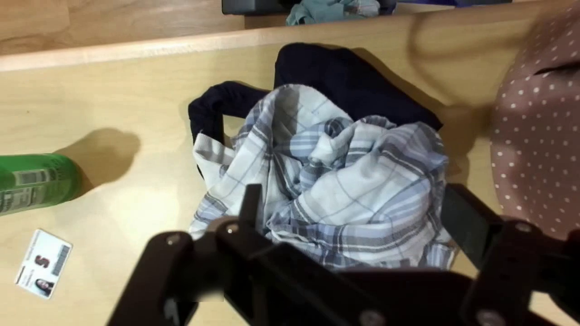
depth at the wood-grained tabletop at [135, 104]: 16.9 in
range the wood-grained tabletop at [135, 104] to the checkered shirt at [340, 194]: 11.8 in
camera-to-checkered shirt at [340, 194] distance: 11.5 in
the spot at pixel [392, 186] camera range: 11.1 in
